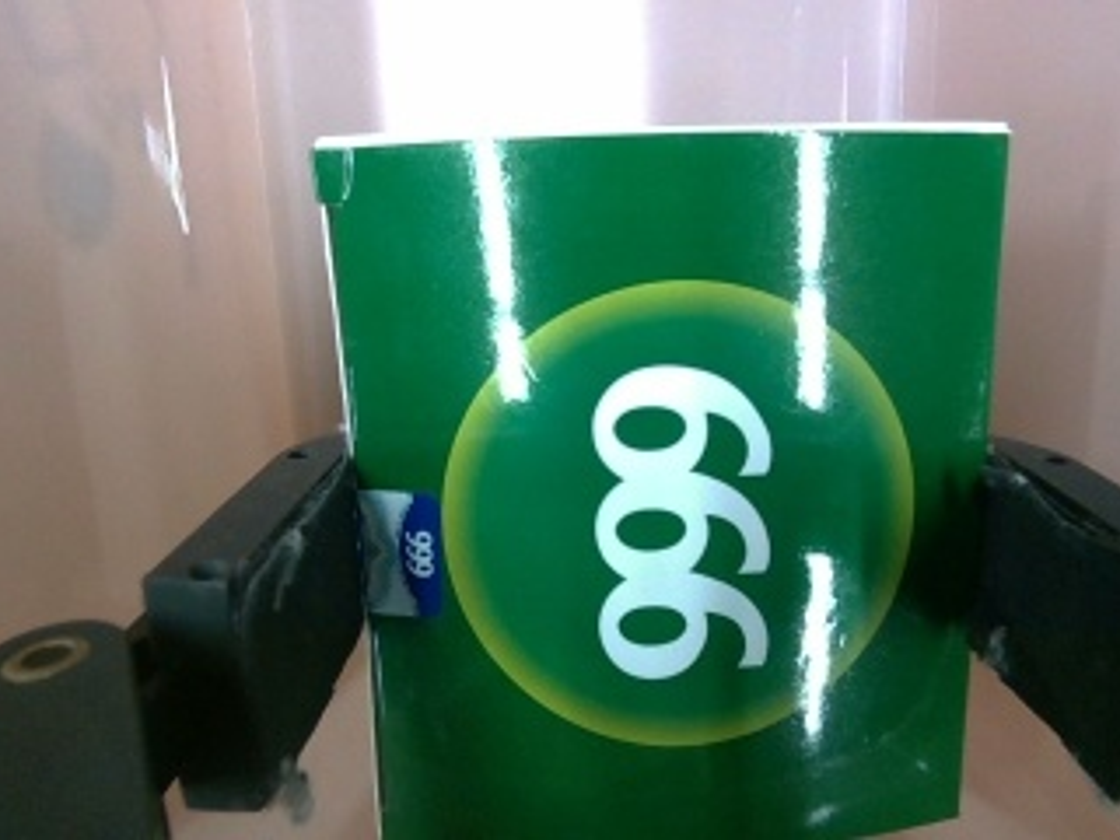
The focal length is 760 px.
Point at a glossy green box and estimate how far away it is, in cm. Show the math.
Position in the image: (642, 330)
Edges: (364, 484), (973, 480)
Apparent size = √((973 - 364)² + (484 - 480)²) = 609 px
Physical size ≈ 7.0 cm
Distance from the camera = focal length × physical size / apparent size = 760 × 7.0 / 609 = 8.7 cm
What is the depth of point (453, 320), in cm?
8.1
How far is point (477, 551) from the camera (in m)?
0.086
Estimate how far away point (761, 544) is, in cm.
8.6
